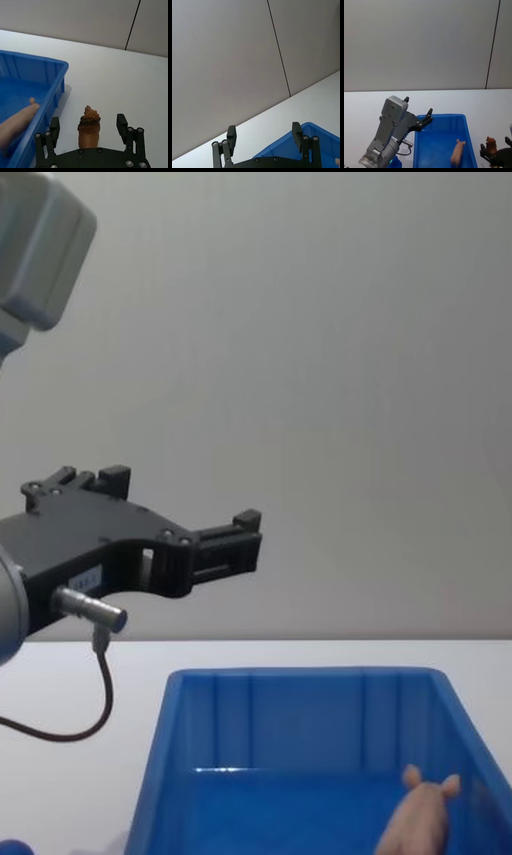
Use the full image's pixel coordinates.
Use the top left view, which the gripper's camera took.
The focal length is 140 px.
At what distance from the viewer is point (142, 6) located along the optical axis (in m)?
0.419

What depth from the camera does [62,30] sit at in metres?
0.523

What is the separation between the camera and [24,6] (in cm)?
49.4

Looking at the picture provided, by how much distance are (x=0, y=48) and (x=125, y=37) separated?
1.392 feet

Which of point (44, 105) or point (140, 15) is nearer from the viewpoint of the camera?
point (44, 105)

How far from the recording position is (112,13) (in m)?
0.450

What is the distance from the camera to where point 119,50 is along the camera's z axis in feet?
1.648

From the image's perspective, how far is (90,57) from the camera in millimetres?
453

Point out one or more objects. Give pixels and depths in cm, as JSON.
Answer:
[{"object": "pig", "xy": [15, 124], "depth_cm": 19.9}]

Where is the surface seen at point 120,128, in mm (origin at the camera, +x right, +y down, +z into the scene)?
(43, 51, 159)

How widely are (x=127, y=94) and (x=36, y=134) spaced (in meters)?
0.254

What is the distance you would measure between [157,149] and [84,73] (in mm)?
241

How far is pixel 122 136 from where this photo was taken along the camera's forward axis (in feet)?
0.500

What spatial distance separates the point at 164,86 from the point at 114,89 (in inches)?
5.68

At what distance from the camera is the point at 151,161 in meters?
0.227

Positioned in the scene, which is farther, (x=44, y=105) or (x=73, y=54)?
(x=73, y=54)

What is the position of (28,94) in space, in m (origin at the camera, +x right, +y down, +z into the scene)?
(-0.124, 0.023, 0.311)

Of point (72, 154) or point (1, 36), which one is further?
point (1, 36)
